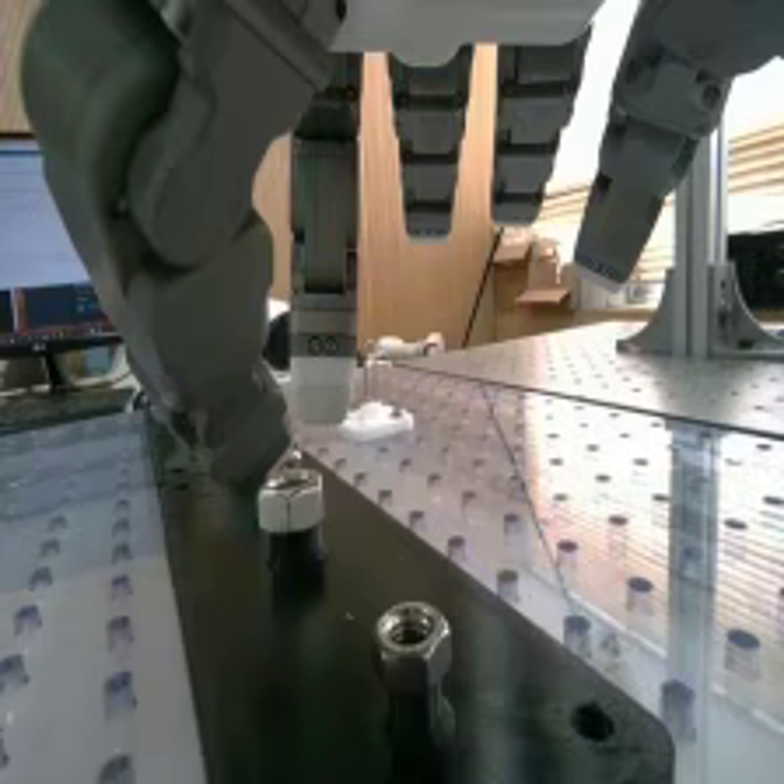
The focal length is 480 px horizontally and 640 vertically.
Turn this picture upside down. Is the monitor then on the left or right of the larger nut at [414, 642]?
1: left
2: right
2: right
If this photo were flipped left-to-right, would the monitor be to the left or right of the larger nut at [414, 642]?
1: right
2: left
1: right
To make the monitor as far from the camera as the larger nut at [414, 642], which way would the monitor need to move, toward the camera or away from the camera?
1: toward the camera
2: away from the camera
1: toward the camera
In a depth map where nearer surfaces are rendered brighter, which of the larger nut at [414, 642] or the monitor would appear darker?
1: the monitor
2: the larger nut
1: the monitor
